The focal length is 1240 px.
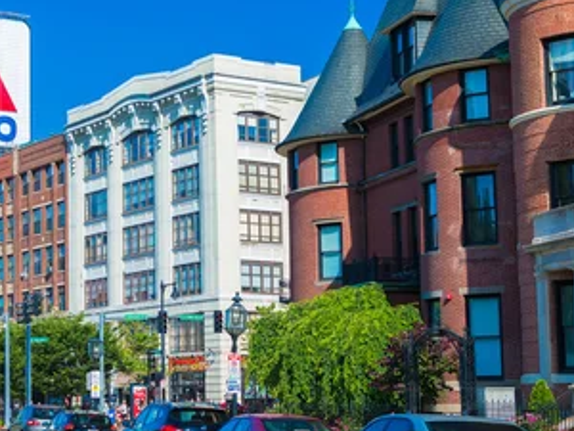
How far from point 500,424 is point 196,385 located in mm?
59502

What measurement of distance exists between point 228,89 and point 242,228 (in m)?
8.76

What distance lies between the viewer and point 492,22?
124 feet

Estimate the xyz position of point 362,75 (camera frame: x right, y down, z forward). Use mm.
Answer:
(2800, -5192, 46483)

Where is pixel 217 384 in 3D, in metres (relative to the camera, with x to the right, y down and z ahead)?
(-4.26, 10.29, 75.19)

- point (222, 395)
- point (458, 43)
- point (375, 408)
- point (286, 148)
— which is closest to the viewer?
point (375, 408)

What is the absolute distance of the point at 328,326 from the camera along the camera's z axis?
3440 centimetres

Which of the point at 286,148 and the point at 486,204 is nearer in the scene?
the point at 486,204

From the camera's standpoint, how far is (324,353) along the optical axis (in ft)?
111

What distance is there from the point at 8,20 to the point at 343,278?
3428cm

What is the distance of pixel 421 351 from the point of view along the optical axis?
33536mm

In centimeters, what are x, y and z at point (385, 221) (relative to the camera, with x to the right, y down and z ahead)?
(342, 21, 4335)

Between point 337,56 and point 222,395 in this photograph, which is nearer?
point 337,56

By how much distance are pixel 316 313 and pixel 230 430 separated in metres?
12.8

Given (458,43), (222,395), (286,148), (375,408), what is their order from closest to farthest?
(375,408) → (458,43) → (286,148) → (222,395)

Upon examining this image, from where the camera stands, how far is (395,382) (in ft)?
107

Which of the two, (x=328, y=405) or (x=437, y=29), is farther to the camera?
(x=437, y=29)

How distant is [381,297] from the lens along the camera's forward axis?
37.0 m

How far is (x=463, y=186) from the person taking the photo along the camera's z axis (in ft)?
122

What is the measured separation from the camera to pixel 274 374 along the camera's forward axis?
3574 cm

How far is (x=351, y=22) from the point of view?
47351 millimetres

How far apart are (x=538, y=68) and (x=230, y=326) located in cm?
1104

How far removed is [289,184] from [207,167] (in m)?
30.1
